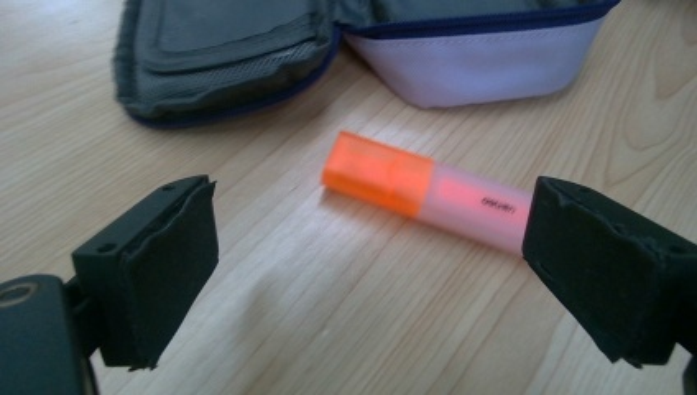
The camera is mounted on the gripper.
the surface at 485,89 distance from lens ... 16.2 cm.
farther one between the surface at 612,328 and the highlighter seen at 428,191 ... The highlighter seen at 428,191.
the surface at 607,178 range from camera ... 16.1 cm.
